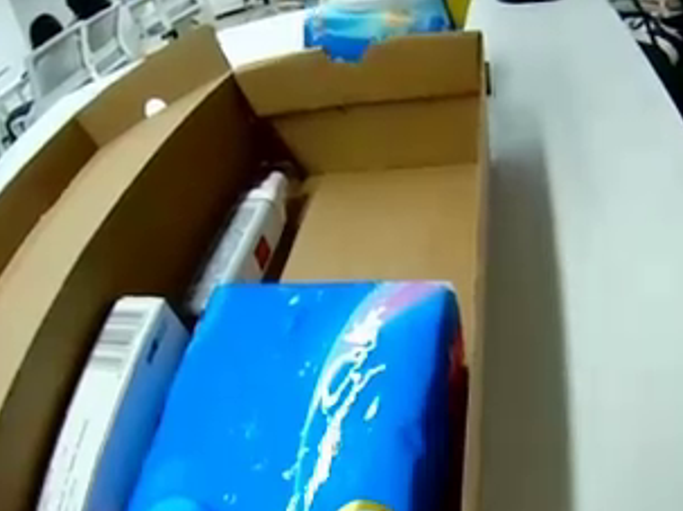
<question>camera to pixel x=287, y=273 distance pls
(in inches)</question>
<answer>10.2</answer>
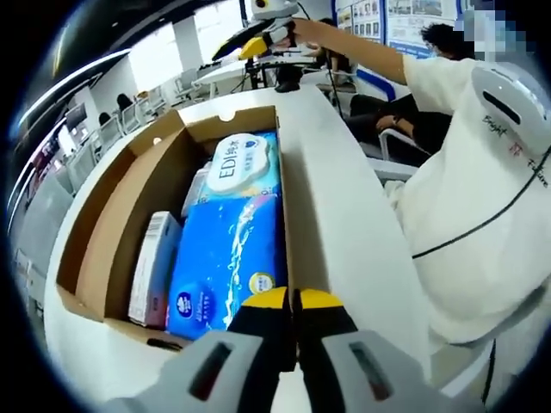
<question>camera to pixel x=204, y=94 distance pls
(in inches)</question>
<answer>105.1</answer>
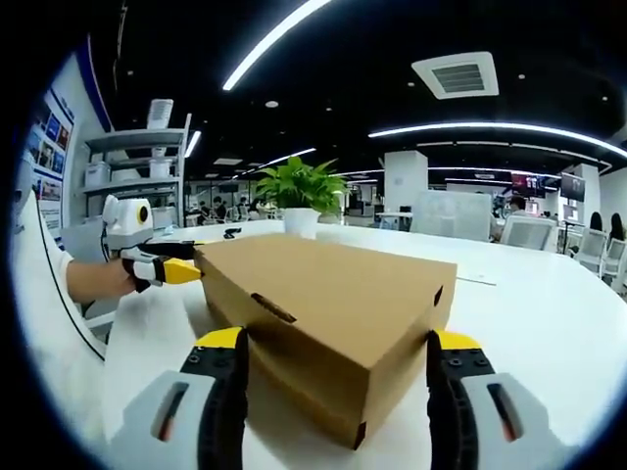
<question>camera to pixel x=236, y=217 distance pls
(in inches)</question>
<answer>203.5</answer>
